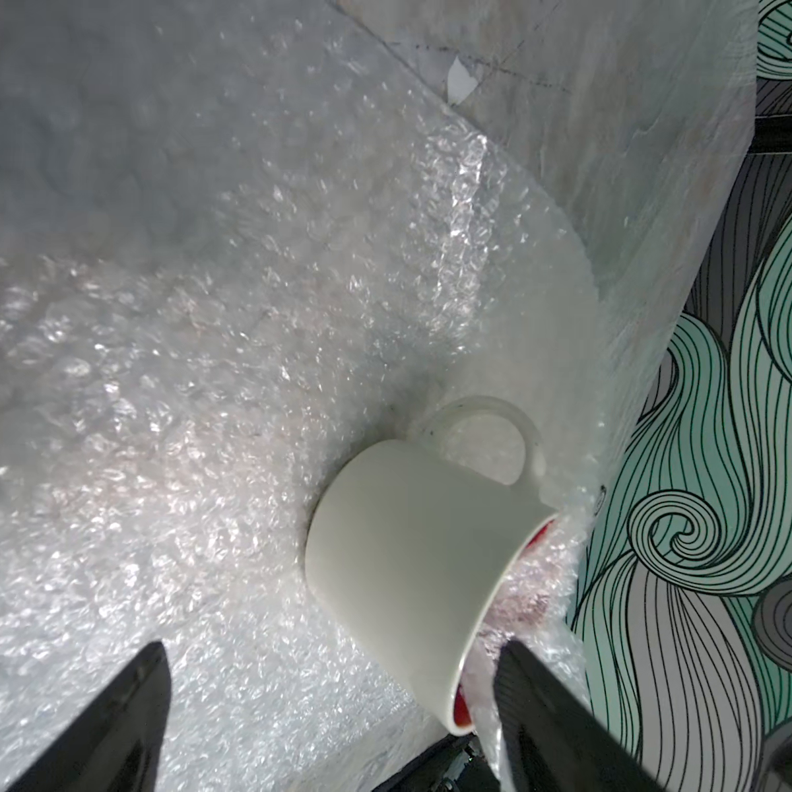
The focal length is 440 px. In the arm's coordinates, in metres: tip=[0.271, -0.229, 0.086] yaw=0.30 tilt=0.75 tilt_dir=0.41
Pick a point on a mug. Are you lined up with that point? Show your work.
Mug: at (415, 548)
Where the gripper would land, going straight down: (176, 492)
Error right in the image ≈ 0.065 m
Error up in the image ≈ -0.027 m
Image right, in the arm's axes = (cos(yaw), sin(yaw)) = (cos(0.30), sin(0.30)) = (0.955, 0.296)
Image up, in the arm's axes = (-sin(yaw), cos(yaw)) = (-0.296, 0.955)
Move = error right · image right + error up · image up = 0.065 · (0.955, 0.296) + (-0.027) · (-0.296, 0.955) = (0.070, -0.007) m
New position = tip + move = (0.271, -0.229) + (0.070, -0.007) = (0.341, -0.236) m
Distance to move = √(0.070² + (-0.007)²) = 0.070 m
Lined up (within 0.02 m)? 0.070 ≥ 0.02, so no
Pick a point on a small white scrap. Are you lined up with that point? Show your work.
Small white scrap: at (458, 78)
Where the gripper would land, going straight down: (176, 492)
Error right in the image ≈ 0.139 m
Error up in the image ≈ 0.128 m
Image right, in the arm's axes = (cos(yaw), sin(yaw)) = (cos(0.30), sin(0.30)) = (0.955, 0.296)
Image up, in the arm's axes = (-sin(yaw), cos(yaw)) = (-0.296, 0.955)
Move = error right · image right + error up · image up = 0.139 · (0.955, 0.296) + 0.128 · (-0.296, 0.955) = (0.095, 0.163) m
New position = tip + move = (0.271, -0.229) + (0.095, 0.163) = (0.366, -0.066) m
Distance to move = √(0.095² + 0.163²) = 0.189 m
Lined up (within 0.02 m)? 0.189 ≥ 0.02, so no
